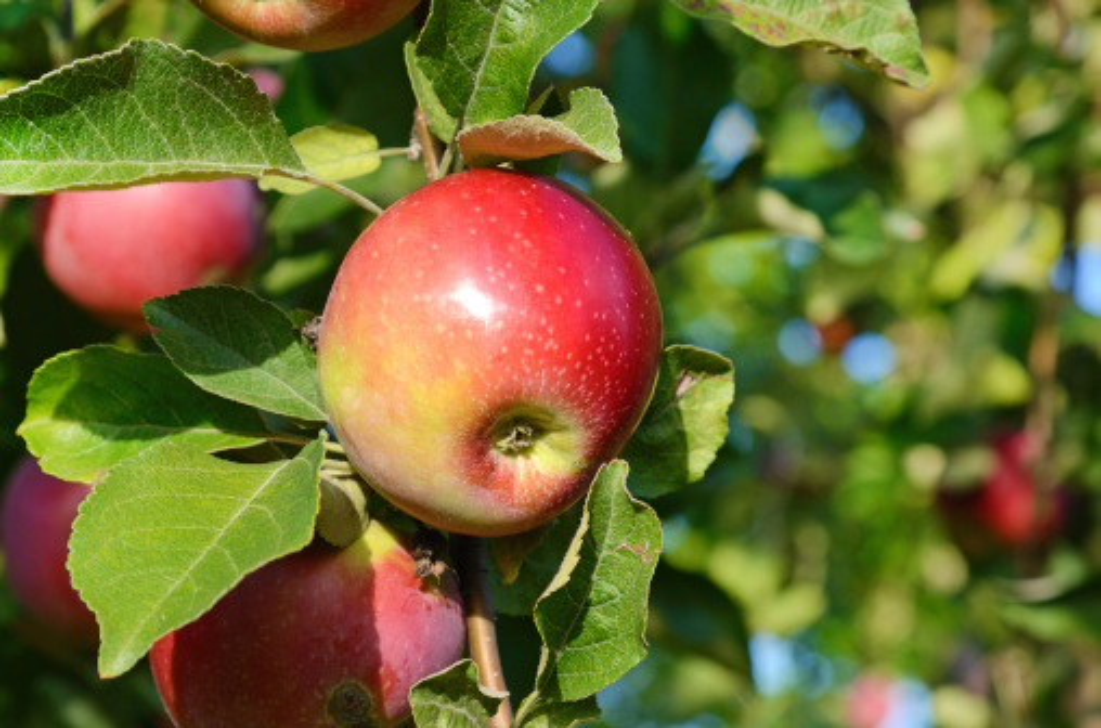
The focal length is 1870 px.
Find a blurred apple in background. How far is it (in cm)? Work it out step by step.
Pixel: (148, 243)
Endpoints: (44, 261), (258, 224)
Apparent size = √((258 - 44)² + (261 - 224)²) = 217 px
Real size ≈ 6.8 cm
Depth = focal length × real size / apparent size = 1870 × 6.8 / 217 = 58.6 cm
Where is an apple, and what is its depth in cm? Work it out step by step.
Pixel: (488, 352)
Endpoints: (428, 521), (549, 178)
Apparent size = √((549 - 428)² + (521 - 178)²) = 364 px
Real size ≈ 7.9 cm
Depth = focal length × real size / apparent size = 1870 × 7.9 / 364 = 40.6 cm
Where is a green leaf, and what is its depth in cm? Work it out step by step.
Pixel: (183, 538)
Endpoints: (83, 599), (321, 451)
Apparent size = √((321 - 83)² + (599 - 451)²) = 280 px
Real size ≈ 5.8 cm
Depth = focal length × real size / apparent size = 1870 × 5.8 / 280 = 38.7 cm
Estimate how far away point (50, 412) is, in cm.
45.2
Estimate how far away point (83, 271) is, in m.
0.577
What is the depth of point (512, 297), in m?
0.401
